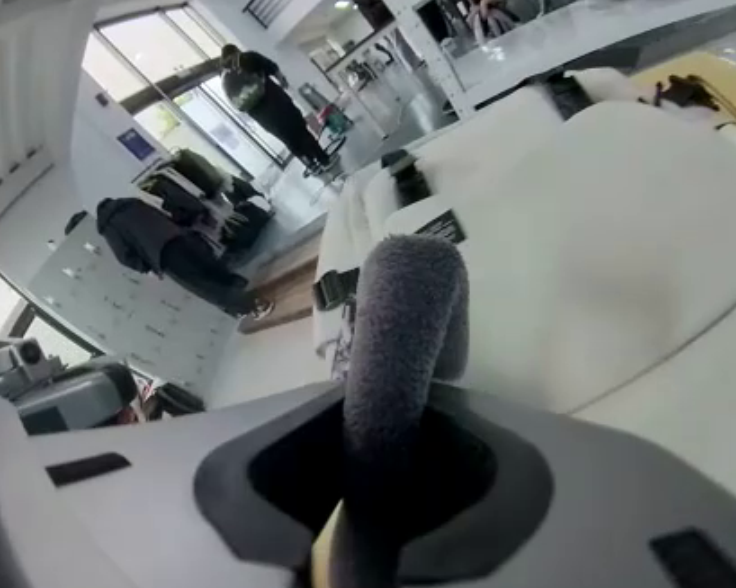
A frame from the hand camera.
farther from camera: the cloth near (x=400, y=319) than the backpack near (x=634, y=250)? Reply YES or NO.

NO

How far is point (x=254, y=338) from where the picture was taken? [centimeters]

230.7 centimeters

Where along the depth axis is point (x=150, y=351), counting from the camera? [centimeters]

214.0 centimeters

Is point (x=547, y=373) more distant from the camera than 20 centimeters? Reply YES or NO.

NO

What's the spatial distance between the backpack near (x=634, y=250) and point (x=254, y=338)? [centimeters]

250.9 centimeters

